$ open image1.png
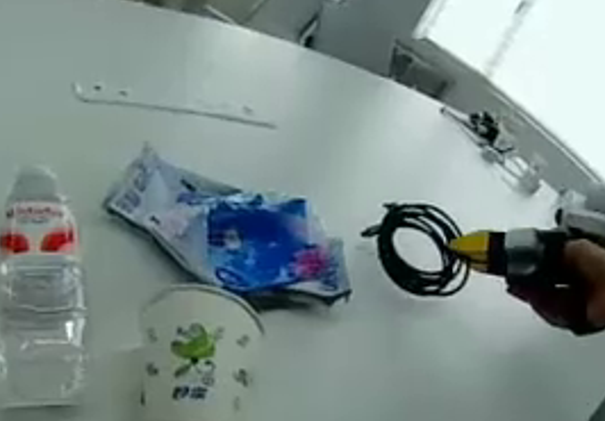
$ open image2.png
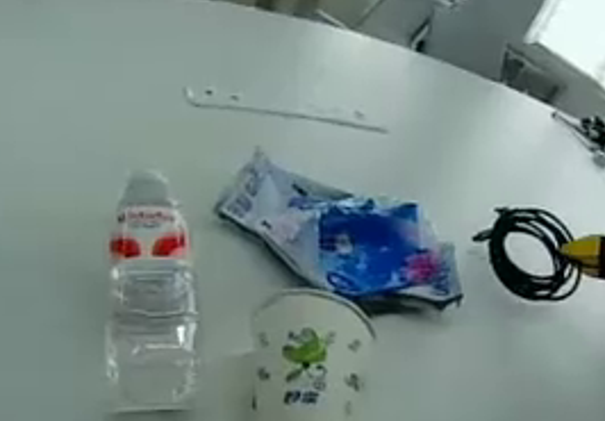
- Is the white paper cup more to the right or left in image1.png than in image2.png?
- Left.
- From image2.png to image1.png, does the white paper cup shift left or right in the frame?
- Left.
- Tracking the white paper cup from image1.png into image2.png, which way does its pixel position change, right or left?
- Right.
